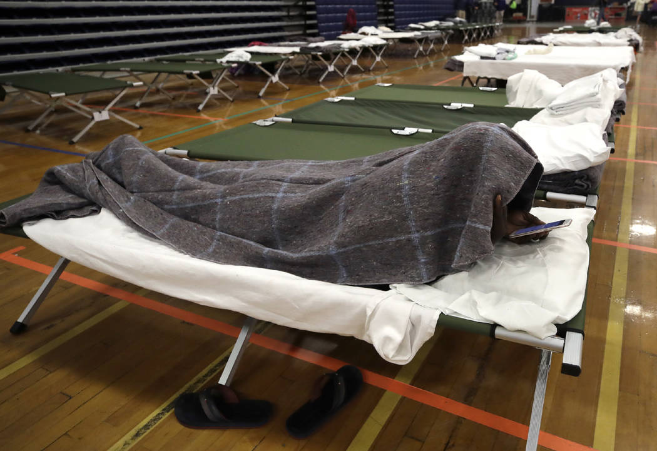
the dark shoe on floor seen at <221, 410> z distance from camera: 5.7 ft
the folded gray blanket seen at <574, 181> depth: 7.1 ft
depth of the green canvas cot seen at <403, 115>: 10.8 ft
more remote of pixel <77, 285> and pixel <312, 306>: pixel <77, 285>
the white sheet draped over cot seen at <335, 299> camera depth: 5.2 ft
pixel <252, 231> distance from lens: 5.9 ft
lens-to-pixel <653, 338> distance: 6.4 ft
